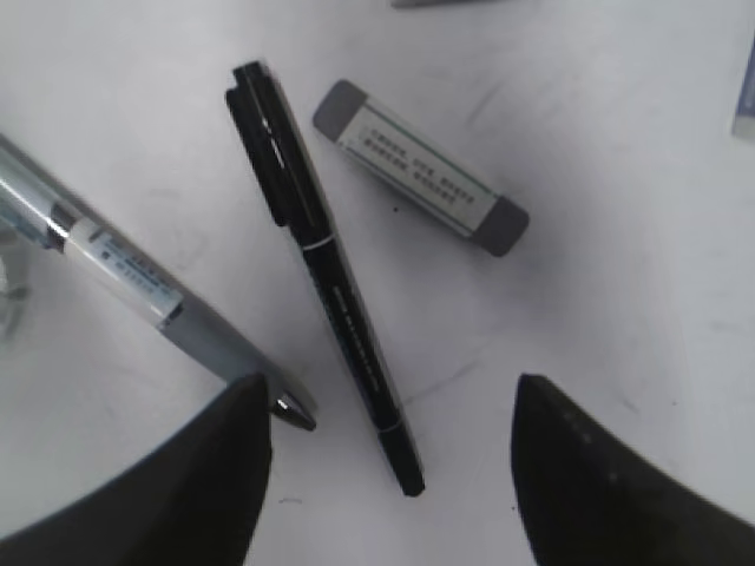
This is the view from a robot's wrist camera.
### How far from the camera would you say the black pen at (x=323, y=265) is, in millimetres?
Somewhere near 162 millimetres.

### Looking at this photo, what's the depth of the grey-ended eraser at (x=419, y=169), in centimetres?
Around 16 centimetres.

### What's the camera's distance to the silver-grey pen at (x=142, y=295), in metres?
Roughly 0.16 metres from the viewpoint.

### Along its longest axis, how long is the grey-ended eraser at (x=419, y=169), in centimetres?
7 centimetres, roughly.

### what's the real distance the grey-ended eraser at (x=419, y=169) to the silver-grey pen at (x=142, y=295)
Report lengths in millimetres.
That's roughly 85 millimetres.

